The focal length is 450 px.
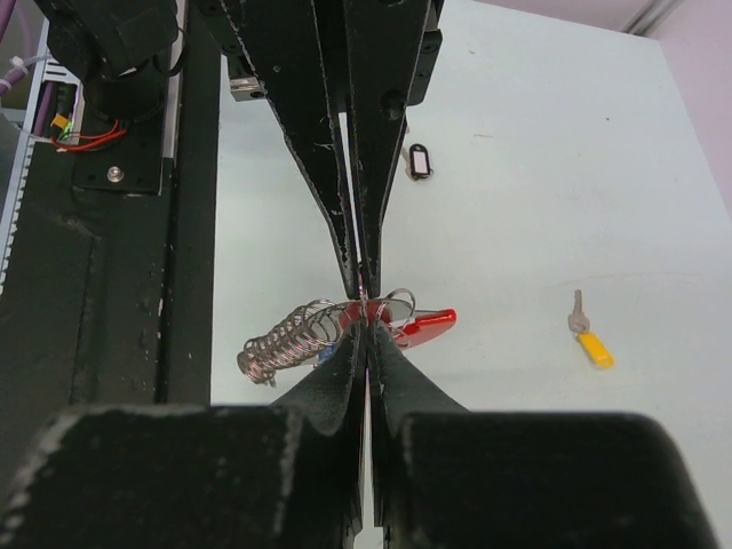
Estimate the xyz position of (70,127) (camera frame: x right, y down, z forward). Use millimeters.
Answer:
(-280, -139, 412)

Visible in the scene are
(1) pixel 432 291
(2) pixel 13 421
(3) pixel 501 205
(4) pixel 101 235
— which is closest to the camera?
(2) pixel 13 421

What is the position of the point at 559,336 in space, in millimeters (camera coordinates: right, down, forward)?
(206, 65, 486)

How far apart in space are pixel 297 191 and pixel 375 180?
32.4 cm

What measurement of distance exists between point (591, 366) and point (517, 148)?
0.914 feet

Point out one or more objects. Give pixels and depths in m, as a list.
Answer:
- yellow key [591,344]: 0.481 m

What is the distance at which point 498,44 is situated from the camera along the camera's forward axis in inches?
24.49

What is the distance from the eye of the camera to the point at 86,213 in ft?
1.28

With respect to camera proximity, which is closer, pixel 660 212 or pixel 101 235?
pixel 101 235

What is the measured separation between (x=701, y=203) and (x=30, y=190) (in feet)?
2.63

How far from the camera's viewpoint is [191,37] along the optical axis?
19.46 inches

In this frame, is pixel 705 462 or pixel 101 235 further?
pixel 705 462

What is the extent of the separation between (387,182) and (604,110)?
624mm

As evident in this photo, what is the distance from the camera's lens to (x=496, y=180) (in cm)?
53.7

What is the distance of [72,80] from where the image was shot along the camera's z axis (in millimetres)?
432

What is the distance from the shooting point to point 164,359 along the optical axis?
0.37 m

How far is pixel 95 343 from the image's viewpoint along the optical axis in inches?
14.14

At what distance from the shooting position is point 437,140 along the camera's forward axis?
53.3cm
